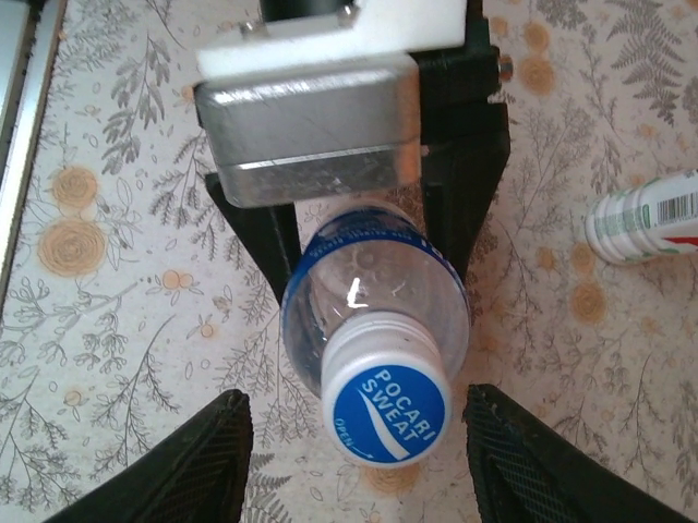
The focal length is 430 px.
Query: What's the front-to-back distance from the blue cap seen at (390,421) to the point at (312,475), relative to the camera?
[1] 12.2 centimeters
[2] 20.0 centimeters
Result: 2
Query: Which one is closer to the lens, the point at (123,343) or the point at (356,393), in this image?
[1] the point at (123,343)
[2] the point at (356,393)
Result: 2
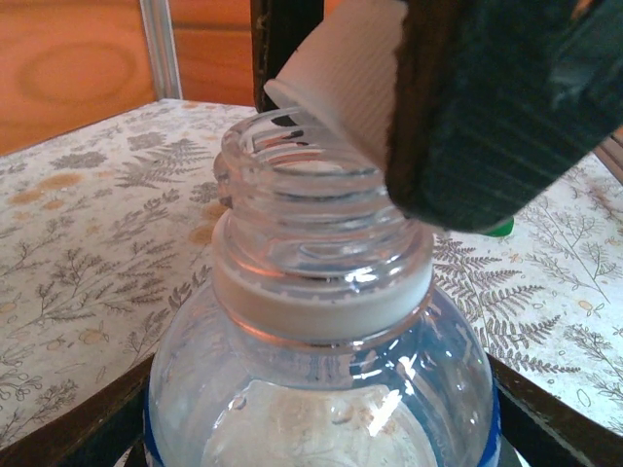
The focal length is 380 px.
Query: What's the front-to-back distance from the point at (501,301) to the point at (177,174), relative to the camera?
[1] 16.3 centimeters
[2] 74.5 centimeters
[3] 7.6 centimeters
[4] 34.9 centimeters
Result: 1
Query: Which one is closer to the lens, the point at (190,151) or the point at (67,95), in this image?
[1] the point at (190,151)
[2] the point at (67,95)
Result: 1
